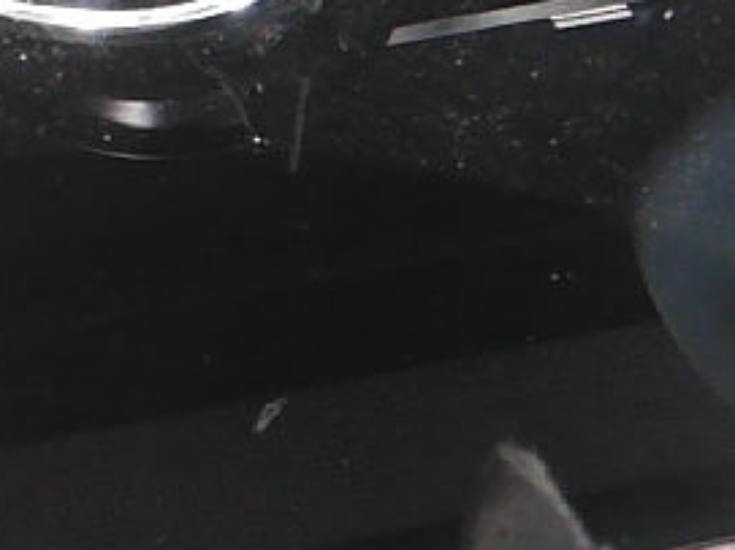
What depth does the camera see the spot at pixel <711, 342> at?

0.312 metres

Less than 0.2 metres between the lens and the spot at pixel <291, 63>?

no

